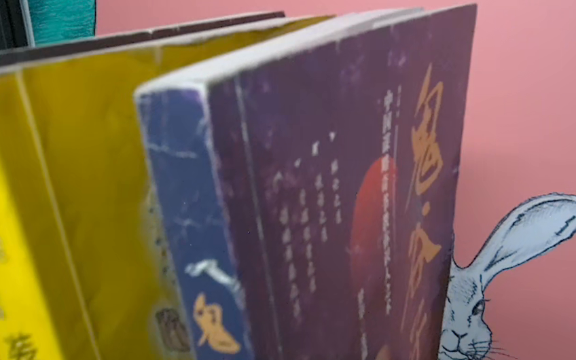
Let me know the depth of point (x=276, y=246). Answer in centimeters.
around 7.7 centimeters
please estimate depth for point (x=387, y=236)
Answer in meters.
around 0.129 meters
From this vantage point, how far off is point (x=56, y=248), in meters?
around 0.075 meters
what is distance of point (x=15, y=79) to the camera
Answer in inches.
around 2.6 inches
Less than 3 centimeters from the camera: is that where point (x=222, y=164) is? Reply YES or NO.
NO
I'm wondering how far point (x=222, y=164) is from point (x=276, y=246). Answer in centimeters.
around 2.0 centimeters
